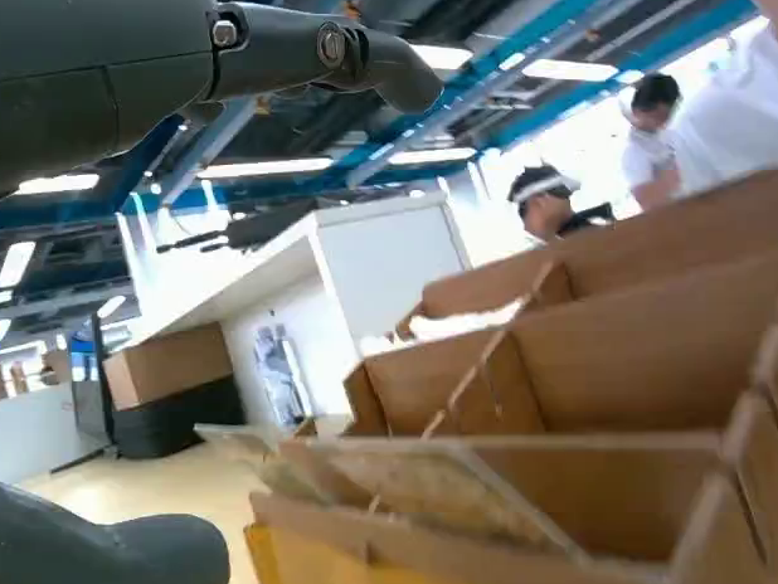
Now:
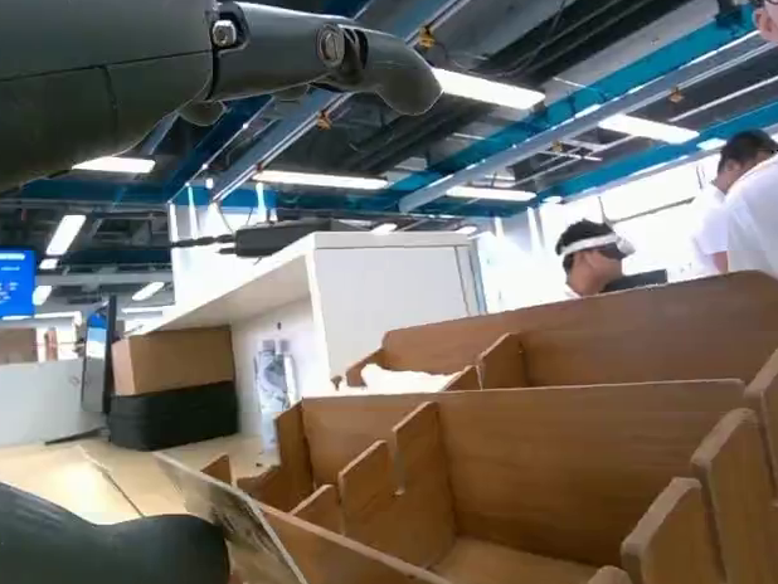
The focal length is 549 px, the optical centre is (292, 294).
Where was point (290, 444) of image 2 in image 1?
[361, 402]
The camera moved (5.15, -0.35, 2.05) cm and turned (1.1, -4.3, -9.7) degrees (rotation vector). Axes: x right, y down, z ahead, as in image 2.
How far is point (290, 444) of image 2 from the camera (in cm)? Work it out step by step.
Match in image 1: (361, 402)
Lens distortion: small
Without the rotation = (361, 402) rotated by (-1.1, 4.3, 9.7) degrees = (383, 428)
Parallax in x = 383 - 290 = 93 px
Pixels from centre = 383 - 292 = 91 px
Depth = (focal length * move right - pixels from centre * move ahead) / parallax = (549 * 5.15 - 91 * 2.05) / 93 = (2827.35 - 186.55) / 93 = 2640.8 / 93 = 28.4 cm
